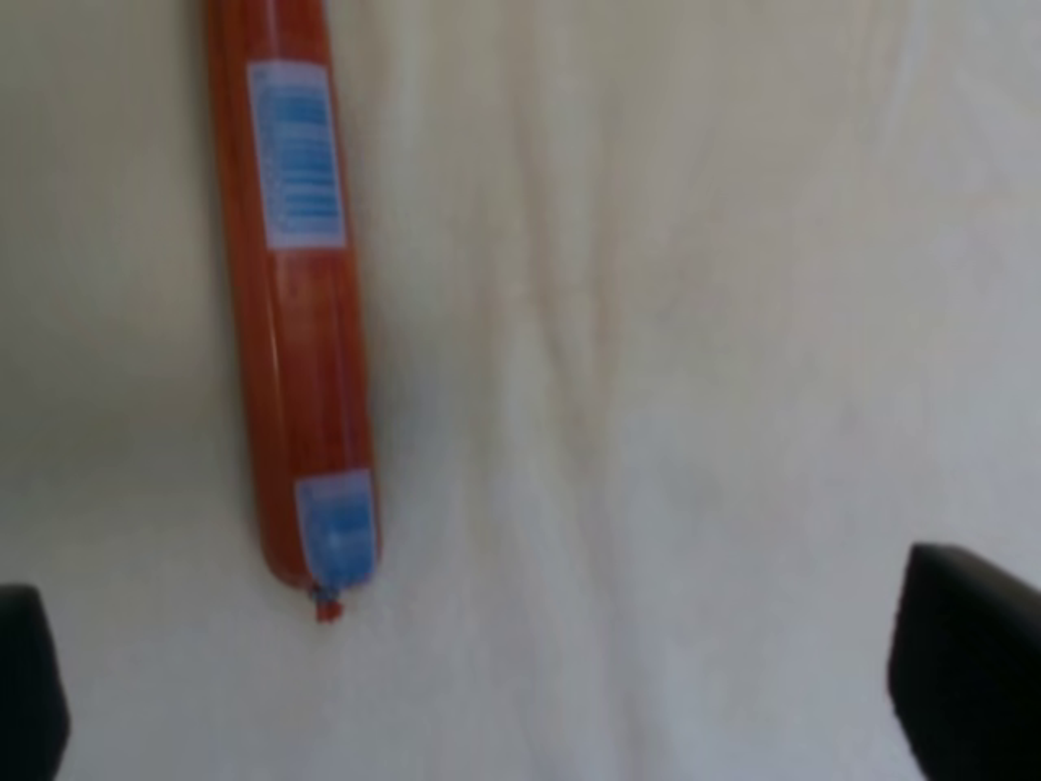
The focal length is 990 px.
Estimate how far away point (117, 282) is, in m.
0.236
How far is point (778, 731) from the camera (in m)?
0.246
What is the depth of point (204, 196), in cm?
23.7
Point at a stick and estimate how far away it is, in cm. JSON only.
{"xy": [298, 327], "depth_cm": 21.6}
